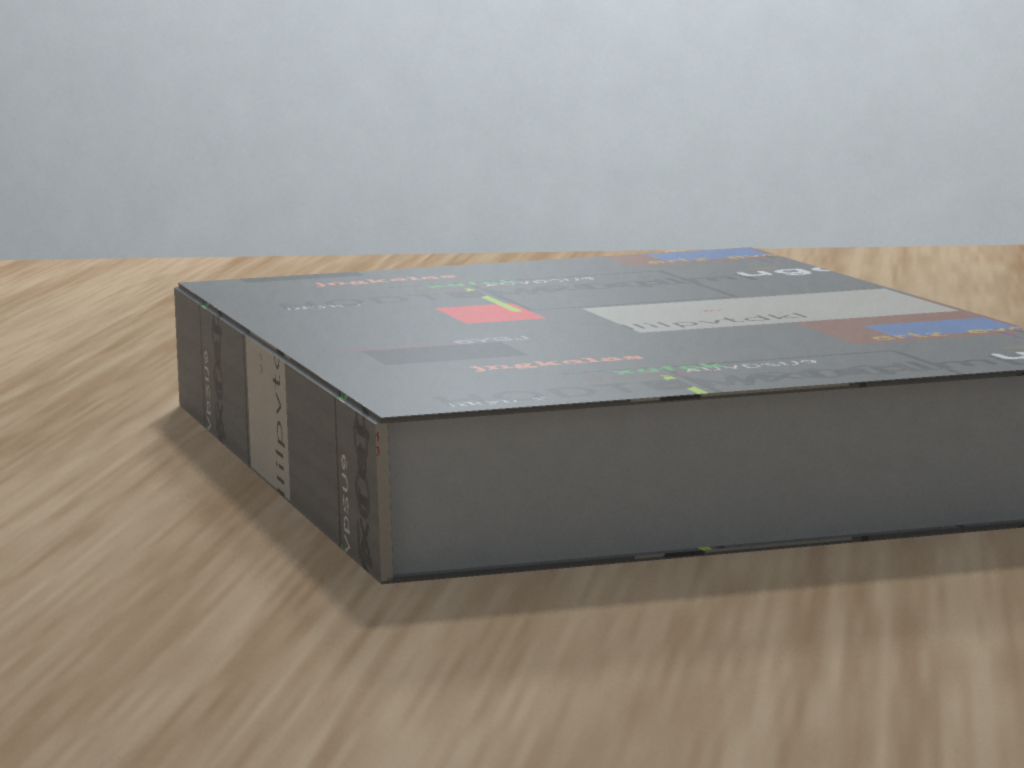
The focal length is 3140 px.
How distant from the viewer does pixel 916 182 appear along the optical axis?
3.035 m

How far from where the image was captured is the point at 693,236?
121.58 inches

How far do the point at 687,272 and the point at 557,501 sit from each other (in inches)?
6.79

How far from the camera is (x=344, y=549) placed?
0.530 metres

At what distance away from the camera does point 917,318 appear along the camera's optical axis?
595 mm

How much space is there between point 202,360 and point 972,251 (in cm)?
34.2

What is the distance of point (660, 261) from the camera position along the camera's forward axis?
69.8 centimetres

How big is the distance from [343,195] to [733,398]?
8.698 feet

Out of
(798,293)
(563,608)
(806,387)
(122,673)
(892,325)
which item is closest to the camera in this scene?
(122,673)

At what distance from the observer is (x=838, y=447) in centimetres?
52.4

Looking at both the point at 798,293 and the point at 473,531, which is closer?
the point at 473,531

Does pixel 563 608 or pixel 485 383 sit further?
pixel 485 383

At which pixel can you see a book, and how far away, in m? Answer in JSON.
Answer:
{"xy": [606, 408], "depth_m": 0.512}

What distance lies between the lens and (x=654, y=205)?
309.1 centimetres

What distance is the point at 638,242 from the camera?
3.100m

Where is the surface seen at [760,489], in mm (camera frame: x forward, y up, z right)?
(522, -18, 41)

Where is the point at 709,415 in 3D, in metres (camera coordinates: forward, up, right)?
(0.517, -0.005, 0.033)

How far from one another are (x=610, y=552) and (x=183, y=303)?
0.186m
